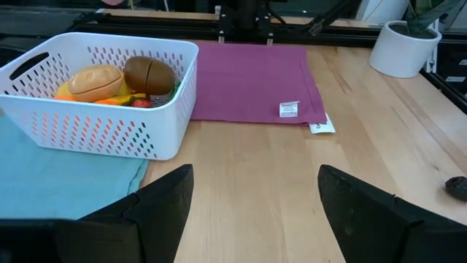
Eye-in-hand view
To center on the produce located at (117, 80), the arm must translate left.
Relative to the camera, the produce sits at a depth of 0.281 meters.
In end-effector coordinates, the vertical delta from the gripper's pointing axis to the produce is 0.019 meters up.
